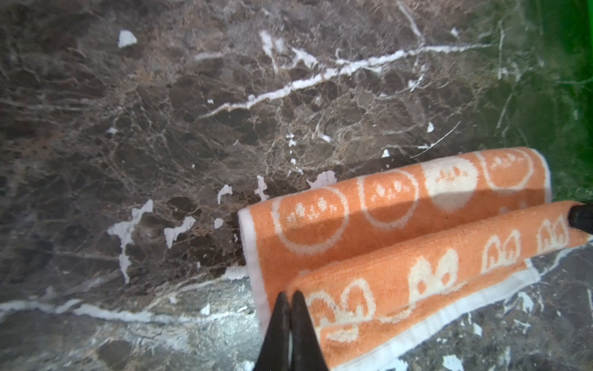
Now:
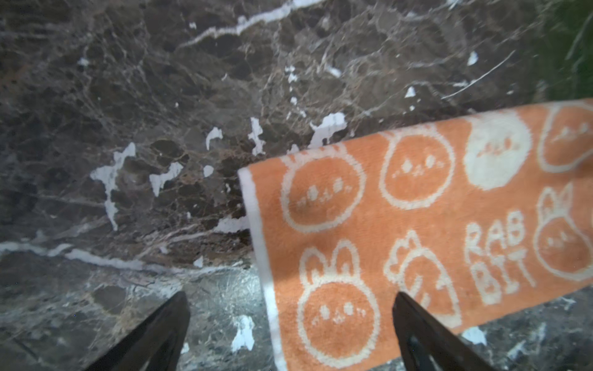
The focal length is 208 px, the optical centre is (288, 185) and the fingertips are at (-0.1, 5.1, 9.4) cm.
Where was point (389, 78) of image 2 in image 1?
[369, 142]
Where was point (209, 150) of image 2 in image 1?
[220, 204]
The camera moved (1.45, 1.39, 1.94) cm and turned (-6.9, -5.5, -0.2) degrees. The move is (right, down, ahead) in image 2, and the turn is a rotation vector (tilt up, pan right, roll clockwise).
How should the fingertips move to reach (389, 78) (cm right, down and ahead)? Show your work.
Same point in image 1: (369, 142)
Lens distortion: small, but non-square pixels can throw off triangulation
Estimated depth ≈ 13.4 cm
Right of the camera ≈ 6.5 cm
Down from the camera ≈ -6.5 cm
From the fingertips = (right, down, depth) − fingertips = (6.5, -6.5, 13.4) − (-0.1, 5.1, 9.4) = (6.6, -11.6, 4.0) cm
If I closed now, would that point be between the fingertips? no
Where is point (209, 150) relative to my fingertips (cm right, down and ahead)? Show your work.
Same point in image 1: (220, 204)
Lens distortion: small
With the camera's turn undone = (220, 204) rotated by (6.9, 5.5, 0.2) degrees = (242, 179)
Parallax in x = 242 − 209 = 33 px
Pixels from centre = 242 − 288 = -46 px
Depth = (focal length × move right − pixels from centre × move ahead) ÷ parallax = (208 × 1.45 − (-46) × 1.94) ÷ 33 = (301.6 − (-89.24)) ÷ 33 = 390.84 ÷ 33 = 11.8 cm
Right of the camera ≈ -4.5 cm
Down from the camera ≈ -1.8 cm
From the fingertips = (right, down, depth) − fingertips = (-4.5, -1.8, 11.8) − (-0.1, 5.1, 9.4) = (-4.4, -6.9, 2.4) cm
If I closed now, would that point be between the fingertips? no
